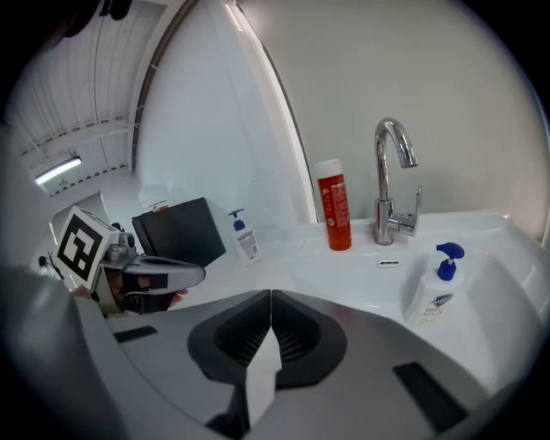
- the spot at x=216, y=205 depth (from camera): 26.1 inches
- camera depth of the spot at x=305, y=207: 20.0 inches
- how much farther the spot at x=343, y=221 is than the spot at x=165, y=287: 6.2 inches
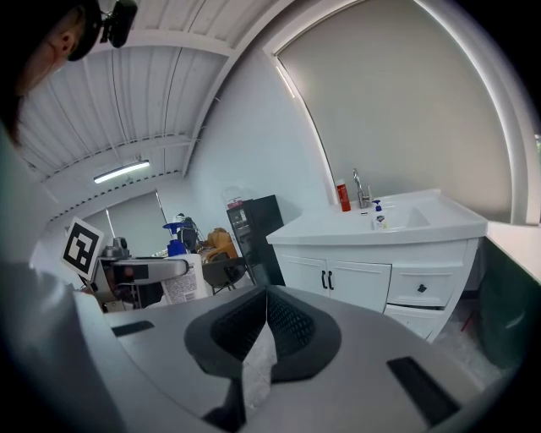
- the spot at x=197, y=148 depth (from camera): 92.6 inches
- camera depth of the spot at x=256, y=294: 3.7 inches
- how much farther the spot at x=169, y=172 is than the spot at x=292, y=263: 89.1 inches
